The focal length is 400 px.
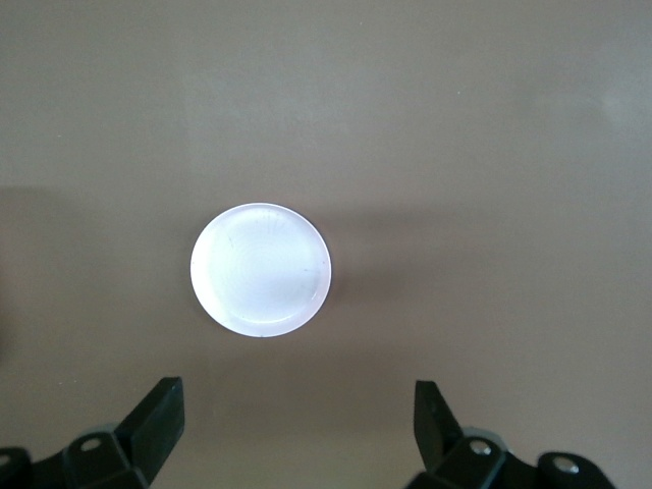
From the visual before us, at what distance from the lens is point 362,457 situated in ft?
2.014

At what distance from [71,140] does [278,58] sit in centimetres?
27.8

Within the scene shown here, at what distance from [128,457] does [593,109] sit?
2.035 feet

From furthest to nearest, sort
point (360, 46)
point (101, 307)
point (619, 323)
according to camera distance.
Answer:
1. point (619, 323)
2. point (101, 307)
3. point (360, 46)

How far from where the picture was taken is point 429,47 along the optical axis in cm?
48.7

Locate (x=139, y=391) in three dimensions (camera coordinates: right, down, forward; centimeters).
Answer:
(-27.6, 21.2, 57.1)

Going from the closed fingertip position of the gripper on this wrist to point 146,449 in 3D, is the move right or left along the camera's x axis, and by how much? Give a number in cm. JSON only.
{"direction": "left", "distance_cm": 4.5}

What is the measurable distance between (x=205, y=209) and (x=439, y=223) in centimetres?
31.4

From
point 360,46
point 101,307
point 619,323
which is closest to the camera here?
point 360,46

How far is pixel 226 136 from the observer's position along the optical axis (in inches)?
19.62

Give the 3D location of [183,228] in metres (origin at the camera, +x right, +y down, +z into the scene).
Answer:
(-0.192, -0.024, 0.522)

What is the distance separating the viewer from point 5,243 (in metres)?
0.515

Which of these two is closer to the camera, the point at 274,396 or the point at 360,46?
the point at 360,46

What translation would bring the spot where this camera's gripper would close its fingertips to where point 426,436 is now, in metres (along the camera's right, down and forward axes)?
(0.044, 0.004, -0.032)

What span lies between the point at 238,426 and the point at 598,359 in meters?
0.556

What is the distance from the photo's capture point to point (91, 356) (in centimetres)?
55.6

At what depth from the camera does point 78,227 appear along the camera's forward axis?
515 mm

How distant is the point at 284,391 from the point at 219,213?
0.277 m

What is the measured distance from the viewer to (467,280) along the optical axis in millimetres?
558

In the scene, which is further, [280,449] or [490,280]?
[280,449]

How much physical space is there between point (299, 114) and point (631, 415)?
68.6cm

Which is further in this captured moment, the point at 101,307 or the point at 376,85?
the point at 101,307

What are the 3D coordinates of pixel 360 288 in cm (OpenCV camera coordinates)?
(4.4, 5.9, 55.2)

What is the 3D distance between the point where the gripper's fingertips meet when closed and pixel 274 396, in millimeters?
455

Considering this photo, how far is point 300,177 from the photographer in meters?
0.515

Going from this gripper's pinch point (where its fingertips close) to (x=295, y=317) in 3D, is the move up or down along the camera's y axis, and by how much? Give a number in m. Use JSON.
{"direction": "down", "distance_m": 0.038}

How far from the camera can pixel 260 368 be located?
0.572 m
